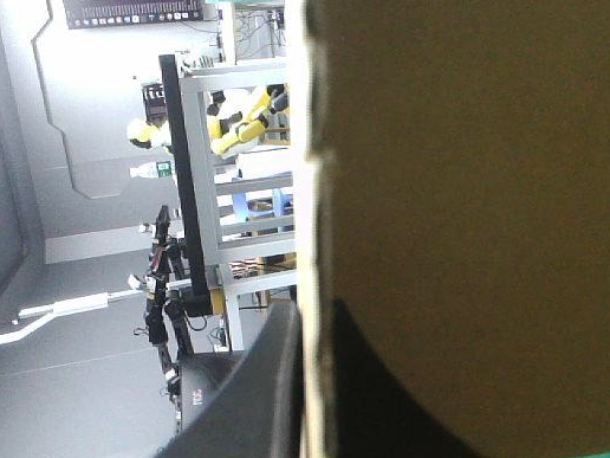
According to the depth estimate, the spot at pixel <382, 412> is 0.08 m from the camera.
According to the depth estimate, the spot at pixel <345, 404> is 0.08 m from the camera.
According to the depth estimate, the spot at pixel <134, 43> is 4.31 m from the camera.
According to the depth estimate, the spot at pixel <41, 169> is 4.54 m from the camera.
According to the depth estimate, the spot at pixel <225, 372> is 1.90 m from the camera.
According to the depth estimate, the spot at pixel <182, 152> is 1.73 m from the camera.
